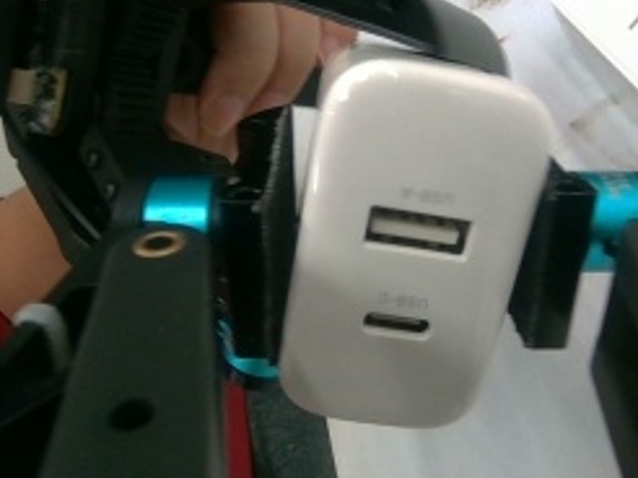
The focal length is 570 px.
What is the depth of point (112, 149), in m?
0.137
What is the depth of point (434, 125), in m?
0.079
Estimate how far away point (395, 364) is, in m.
0.089
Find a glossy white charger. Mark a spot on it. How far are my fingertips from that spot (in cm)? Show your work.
Where the fingertips would meet: pixel (383, 214), depth ≈ 11.2 cm
Glossy white charger: pixel (408, 261), depth ≈ 8.4 cm
Forward = object depth − fingertip depth = 8.4 − 11.2 = -2.8 cm
Right of the fingertips ≈ 0.1 cm
Down from the fingertips ≈ 0.5 cm
Total distance = √(forward² + right² + down²) = √((-2.8)² + 0.1² + 0.5²) = 2.8 cm
